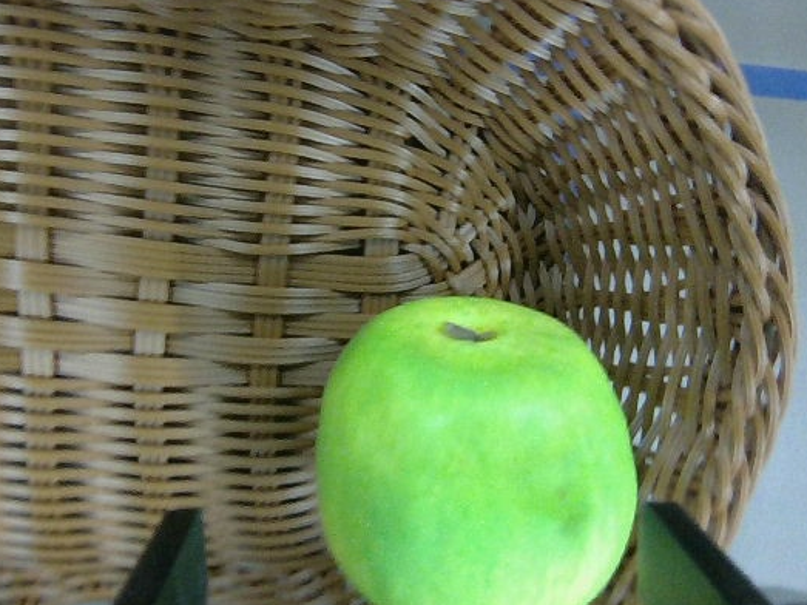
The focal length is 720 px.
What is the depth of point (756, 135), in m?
0.18
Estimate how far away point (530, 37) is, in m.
0.19
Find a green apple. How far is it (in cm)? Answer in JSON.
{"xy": [476, 465], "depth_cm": 15.9}
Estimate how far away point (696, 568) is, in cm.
11.9
